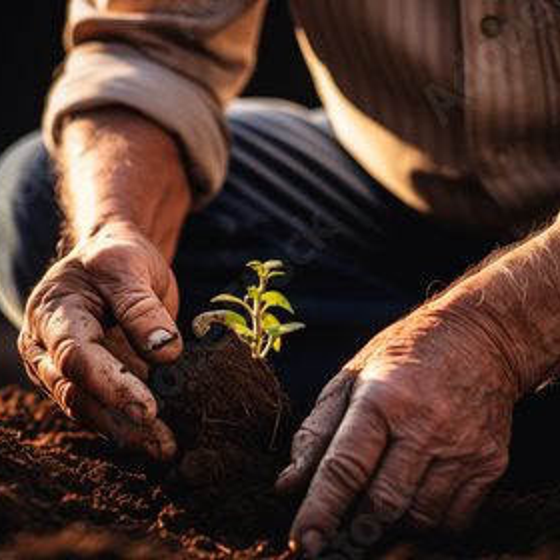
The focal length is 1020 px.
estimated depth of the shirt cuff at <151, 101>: 71.7 cm
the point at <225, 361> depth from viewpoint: 55.3 cm
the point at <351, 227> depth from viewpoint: 85.7 cm
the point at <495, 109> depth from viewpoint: 67.9 cm
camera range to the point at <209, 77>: 79.2 cm
